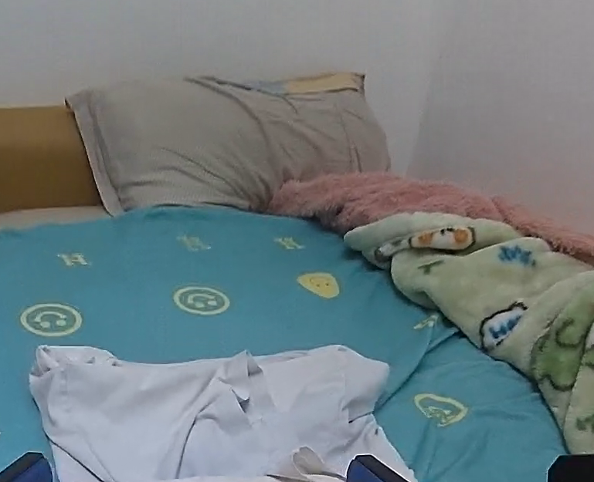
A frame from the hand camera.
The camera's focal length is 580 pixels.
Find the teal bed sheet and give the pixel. (165, 290)
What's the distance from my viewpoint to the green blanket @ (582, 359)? roughly 0.625 m
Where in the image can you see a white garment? (212, 467)
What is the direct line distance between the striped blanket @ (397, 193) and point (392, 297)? not in the image
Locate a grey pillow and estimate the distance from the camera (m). (235, 143), 1.130 m
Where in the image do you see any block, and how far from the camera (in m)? no block in view
